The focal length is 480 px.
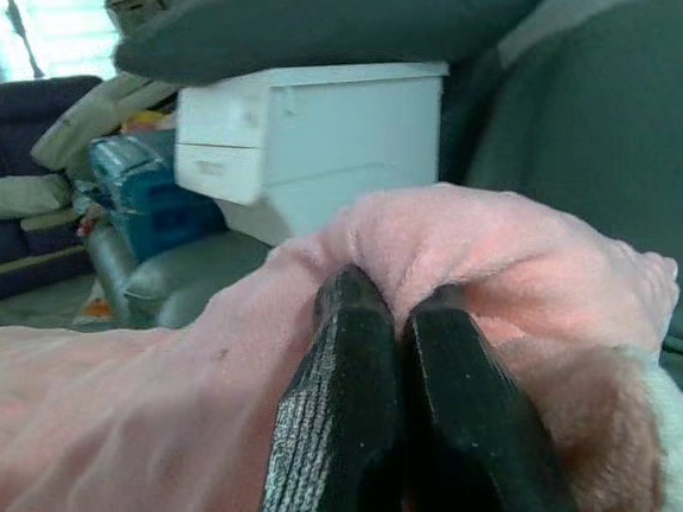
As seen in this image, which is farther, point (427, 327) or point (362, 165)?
point (362, 165)

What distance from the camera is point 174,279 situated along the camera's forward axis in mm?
868

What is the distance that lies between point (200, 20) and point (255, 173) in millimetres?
276

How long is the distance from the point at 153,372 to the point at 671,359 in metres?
0.670

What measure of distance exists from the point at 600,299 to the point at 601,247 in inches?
0.60

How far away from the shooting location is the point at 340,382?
63 millimetres

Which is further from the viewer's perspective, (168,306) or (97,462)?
(168,306)

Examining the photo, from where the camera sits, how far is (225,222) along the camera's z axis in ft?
3.516

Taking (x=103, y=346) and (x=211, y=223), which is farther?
(x=211, y=223)

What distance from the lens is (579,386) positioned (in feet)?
0.214

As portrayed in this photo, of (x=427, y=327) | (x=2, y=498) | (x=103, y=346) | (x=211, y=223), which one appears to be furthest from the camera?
(x=211, y=223)

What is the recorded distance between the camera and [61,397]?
0.165 meters

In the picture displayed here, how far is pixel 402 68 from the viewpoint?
0.859 meters

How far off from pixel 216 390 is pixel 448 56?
0.873 meters

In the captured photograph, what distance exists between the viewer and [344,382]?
2.48 inches

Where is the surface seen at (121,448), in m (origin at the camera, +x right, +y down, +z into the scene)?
(-0.052, 0.045, 0.114)

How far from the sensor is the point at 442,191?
0.342 ft

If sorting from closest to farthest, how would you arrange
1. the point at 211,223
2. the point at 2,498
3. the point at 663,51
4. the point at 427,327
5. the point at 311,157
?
1. the point at 427,327
2. the point at 2,498
3. the point at 663,51
4. the point at 311,157
5. the point at 211,223

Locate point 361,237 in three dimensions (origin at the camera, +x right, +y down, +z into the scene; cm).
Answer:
(0.4, -0.4, 10.1)

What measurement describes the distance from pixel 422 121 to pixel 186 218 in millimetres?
529

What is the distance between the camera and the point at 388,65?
84.0cm

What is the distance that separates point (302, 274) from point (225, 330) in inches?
1.01

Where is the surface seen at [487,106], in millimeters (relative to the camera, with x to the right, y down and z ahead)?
(296, -303, 969)
